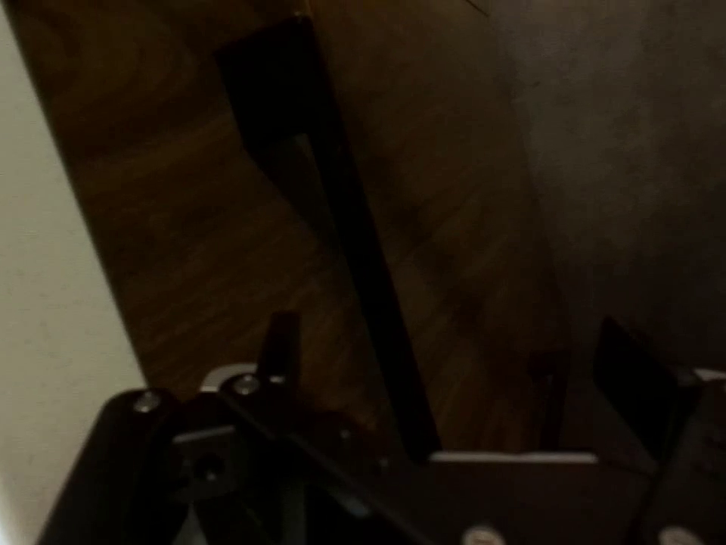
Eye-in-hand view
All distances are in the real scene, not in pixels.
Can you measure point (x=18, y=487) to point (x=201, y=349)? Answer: About 5.5 cm.
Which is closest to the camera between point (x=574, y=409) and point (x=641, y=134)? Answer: Point (x=641, y=134).
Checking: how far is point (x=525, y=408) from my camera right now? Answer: About 46.0 cm.
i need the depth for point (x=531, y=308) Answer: About 57.2 cm.
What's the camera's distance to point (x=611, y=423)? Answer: About 93.2 cm.
